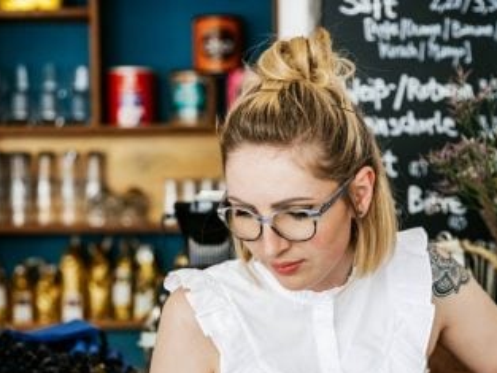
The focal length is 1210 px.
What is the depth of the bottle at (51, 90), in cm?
499.6
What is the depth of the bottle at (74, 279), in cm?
499.2
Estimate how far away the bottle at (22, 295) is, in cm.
500.4
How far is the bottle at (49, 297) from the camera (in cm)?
500.4
